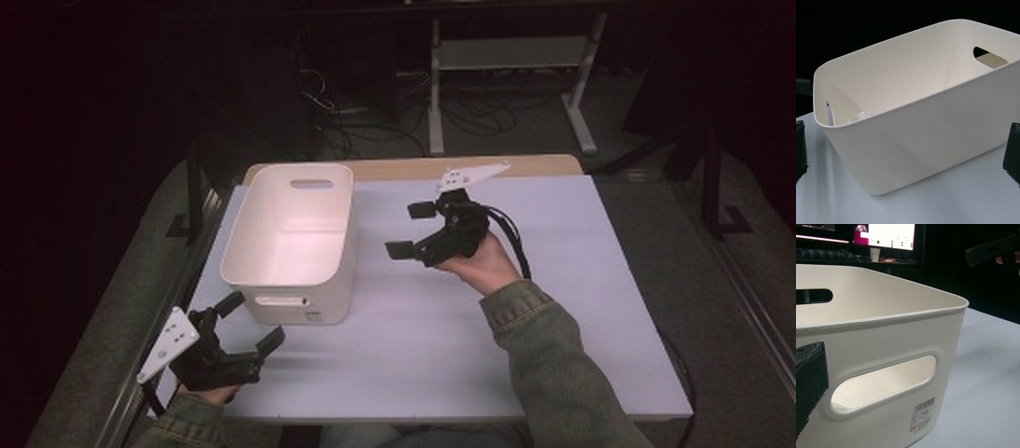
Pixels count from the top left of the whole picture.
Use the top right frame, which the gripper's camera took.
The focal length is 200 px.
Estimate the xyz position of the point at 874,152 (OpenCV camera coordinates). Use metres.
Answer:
(-0.037, 0.044, 0.219)

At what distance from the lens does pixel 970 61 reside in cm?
37.2

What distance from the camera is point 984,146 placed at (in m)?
0.293

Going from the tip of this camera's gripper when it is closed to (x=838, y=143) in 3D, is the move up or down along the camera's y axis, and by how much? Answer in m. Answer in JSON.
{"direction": "down", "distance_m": 0.025}

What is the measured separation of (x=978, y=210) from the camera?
0.833 feet

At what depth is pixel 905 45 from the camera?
359 millimetres

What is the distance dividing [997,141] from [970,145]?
4.6 cm

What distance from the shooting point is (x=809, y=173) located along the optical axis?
0.336 meters

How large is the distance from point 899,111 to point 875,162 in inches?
2.93

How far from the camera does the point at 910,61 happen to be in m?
0.377

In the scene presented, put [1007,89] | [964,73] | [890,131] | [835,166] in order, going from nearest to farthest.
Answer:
[890,131]
[1007,89]
[835,166]
[964,73]

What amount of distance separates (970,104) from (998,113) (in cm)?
5.2

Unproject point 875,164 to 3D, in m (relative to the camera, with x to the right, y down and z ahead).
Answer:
(-0.038, 0.061, 0.233)

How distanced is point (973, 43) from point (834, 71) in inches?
9.33

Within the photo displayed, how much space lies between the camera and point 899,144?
0.224 meters

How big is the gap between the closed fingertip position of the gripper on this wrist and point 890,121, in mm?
88

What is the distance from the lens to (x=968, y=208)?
0.843 ft

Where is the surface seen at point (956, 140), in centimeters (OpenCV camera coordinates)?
(5.8, 3.5, 25.8)

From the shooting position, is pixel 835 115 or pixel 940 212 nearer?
pixel 940 212

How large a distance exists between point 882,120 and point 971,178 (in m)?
0.166

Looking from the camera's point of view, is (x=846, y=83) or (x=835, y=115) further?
(x=846, y=83)

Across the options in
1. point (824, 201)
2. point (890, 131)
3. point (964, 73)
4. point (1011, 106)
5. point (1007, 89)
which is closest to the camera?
point (890, 131)

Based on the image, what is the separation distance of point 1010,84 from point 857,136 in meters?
0.175

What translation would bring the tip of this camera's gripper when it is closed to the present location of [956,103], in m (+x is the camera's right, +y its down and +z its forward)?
(0.054, -0.015, 0.107)

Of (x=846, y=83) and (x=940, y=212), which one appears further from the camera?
(x=846, y=83)

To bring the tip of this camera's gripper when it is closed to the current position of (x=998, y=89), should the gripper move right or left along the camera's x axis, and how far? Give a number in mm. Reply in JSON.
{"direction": "right", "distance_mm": 102}

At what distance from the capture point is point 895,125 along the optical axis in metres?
0.205
